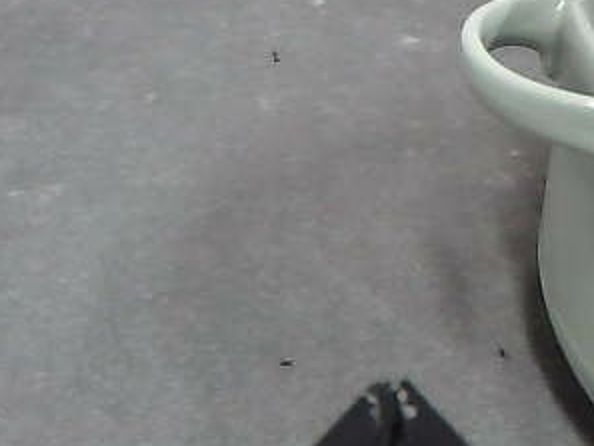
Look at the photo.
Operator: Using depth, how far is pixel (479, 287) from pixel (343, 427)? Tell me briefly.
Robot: They're about 0.217 meters apart.
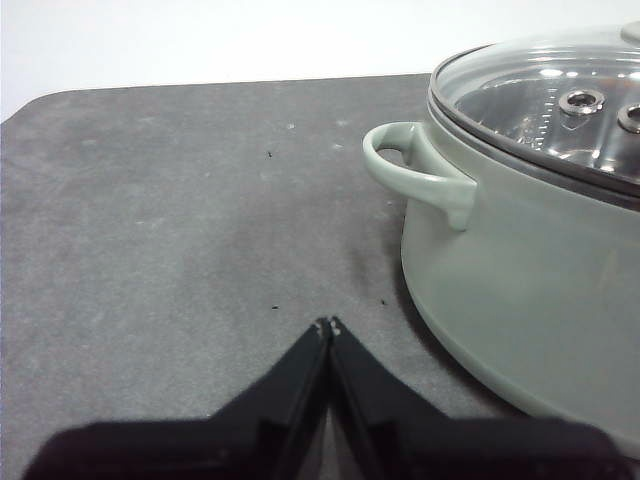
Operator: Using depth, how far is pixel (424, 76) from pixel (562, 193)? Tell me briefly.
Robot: They're about 0.618 meters apart.
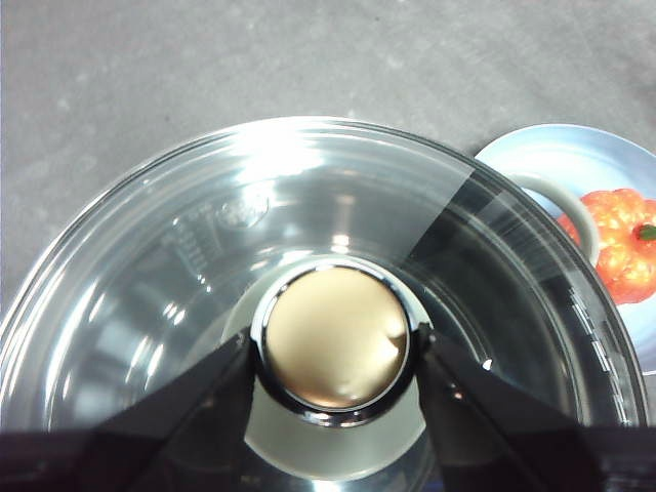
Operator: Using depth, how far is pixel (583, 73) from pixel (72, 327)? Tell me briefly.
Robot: They're about 0.457 meters apart.
